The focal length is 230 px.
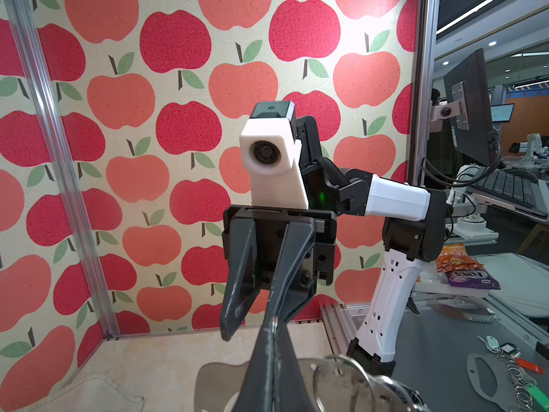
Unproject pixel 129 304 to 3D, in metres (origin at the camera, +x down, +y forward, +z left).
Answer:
(0.315, 0.791, 0.497)

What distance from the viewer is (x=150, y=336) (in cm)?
74.4

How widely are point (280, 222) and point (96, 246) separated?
0.80 meters

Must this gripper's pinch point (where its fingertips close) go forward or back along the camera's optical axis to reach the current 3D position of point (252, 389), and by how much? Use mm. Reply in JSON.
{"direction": "back", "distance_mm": 32}

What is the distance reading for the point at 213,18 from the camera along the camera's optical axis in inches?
22.99

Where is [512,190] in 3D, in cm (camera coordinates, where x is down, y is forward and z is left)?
(-3.9, 59.5, -61.1)

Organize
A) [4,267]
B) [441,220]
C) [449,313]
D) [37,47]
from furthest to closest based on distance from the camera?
[449,313], [37,47], [4,267], [441,220]

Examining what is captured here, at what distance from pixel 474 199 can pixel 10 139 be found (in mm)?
1267

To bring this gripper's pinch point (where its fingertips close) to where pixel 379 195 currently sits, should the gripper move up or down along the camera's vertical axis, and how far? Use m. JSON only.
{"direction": "up", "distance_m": 0.065}

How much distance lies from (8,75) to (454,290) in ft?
4.61

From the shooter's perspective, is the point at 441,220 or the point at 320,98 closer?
the point at 441,220

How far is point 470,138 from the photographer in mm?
590

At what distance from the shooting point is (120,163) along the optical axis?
67.2cm

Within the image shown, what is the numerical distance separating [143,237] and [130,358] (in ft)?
1.06

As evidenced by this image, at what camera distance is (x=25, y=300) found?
1.829 feet

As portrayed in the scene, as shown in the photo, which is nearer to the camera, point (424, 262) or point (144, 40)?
point (424, 262)

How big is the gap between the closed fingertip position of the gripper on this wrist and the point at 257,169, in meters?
0.10

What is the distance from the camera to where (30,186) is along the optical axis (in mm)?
582

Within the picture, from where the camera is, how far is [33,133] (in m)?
0.59

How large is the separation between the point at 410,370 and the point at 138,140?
0.92 meters

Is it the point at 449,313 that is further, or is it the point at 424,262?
the point at 449,313

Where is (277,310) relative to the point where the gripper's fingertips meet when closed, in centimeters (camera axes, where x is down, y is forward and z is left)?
(0.7, 3.8, -0.3)

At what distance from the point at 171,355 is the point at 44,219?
49.0 cm

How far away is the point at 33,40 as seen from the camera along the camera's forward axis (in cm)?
57.7

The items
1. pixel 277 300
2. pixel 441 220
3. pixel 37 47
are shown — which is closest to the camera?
pixel 277 300

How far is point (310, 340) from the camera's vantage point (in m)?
0.69

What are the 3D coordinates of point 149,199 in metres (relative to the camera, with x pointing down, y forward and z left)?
(-0.018, 0.701, 0.383)
